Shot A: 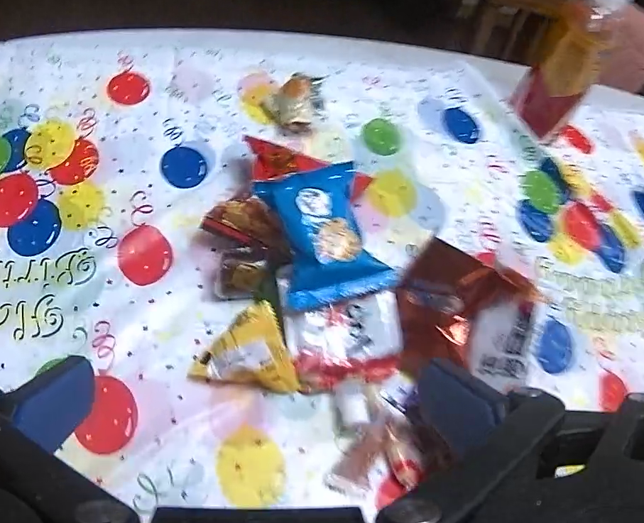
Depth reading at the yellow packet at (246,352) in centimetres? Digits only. 30.2
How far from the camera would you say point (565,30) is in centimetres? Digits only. 43.0
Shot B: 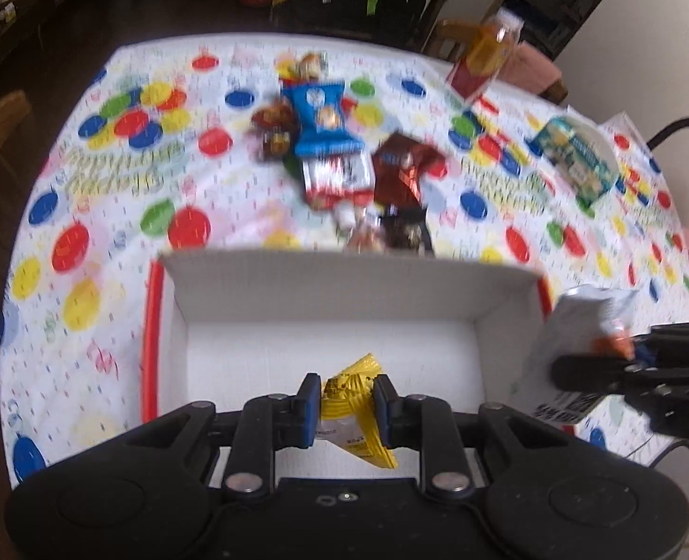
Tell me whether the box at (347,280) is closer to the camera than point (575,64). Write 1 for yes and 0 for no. 1
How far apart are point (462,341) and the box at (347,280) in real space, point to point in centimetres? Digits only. 15.7
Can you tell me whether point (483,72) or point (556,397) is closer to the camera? point (556,397)
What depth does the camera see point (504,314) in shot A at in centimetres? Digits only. 35.0
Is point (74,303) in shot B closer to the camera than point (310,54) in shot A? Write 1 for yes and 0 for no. 1
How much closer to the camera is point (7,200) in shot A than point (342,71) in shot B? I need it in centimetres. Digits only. 11.8
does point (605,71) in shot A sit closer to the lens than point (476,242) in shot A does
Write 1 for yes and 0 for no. 0
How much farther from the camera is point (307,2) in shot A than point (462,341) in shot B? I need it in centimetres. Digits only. 154.6
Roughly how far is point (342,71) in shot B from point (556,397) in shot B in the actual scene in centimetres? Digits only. 50.8
